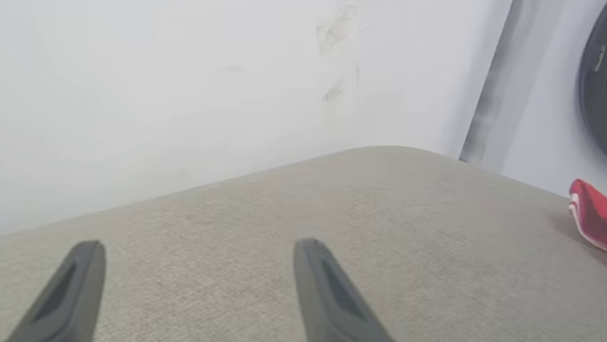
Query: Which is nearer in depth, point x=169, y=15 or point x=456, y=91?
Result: point x=169, y=15
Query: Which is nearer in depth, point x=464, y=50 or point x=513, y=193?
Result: point x=513, y=193
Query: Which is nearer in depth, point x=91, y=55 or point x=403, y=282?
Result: point x=403, y=282
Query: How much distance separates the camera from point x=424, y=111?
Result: about 984 mm
